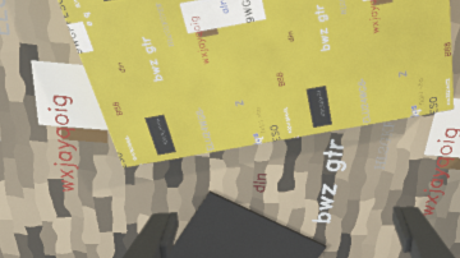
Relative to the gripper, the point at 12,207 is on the left.
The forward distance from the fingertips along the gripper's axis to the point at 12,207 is 12.3 cm.
